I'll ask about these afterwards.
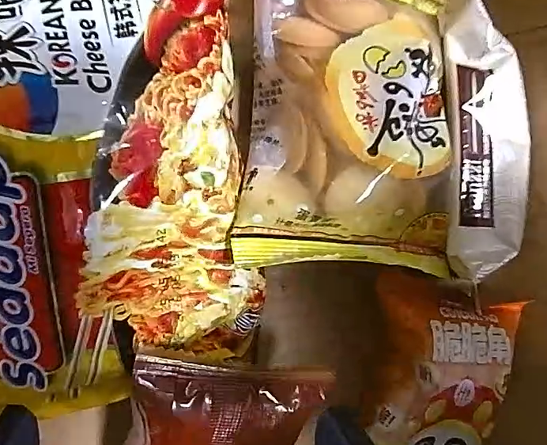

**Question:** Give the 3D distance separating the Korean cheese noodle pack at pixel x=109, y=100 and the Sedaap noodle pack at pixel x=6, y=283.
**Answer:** Approx. 55 mm

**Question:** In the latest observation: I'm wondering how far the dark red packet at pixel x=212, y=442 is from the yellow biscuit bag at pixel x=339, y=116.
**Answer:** Approx. 110 mm

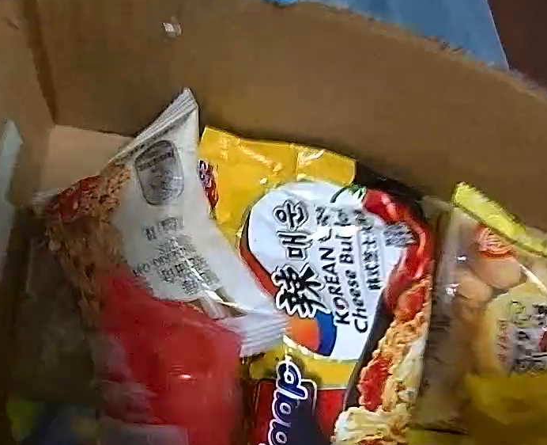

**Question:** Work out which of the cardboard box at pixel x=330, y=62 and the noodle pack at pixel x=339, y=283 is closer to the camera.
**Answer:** The cardboard box

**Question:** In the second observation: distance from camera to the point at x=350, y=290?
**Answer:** Approx. 192 mm

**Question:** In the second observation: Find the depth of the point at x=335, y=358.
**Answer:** Approx. 180 mm

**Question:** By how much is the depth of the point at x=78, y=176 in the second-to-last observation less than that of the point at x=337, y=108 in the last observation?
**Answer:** 69 mm

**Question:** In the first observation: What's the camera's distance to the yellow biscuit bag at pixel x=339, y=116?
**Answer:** Approx. 145 mm

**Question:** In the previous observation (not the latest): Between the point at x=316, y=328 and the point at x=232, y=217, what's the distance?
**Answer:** Approx. 70 mm

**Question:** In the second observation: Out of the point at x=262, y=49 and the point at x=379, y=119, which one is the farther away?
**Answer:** The point at x=379, y=119

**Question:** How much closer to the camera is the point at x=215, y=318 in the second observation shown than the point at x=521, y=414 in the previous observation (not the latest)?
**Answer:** 41 mm

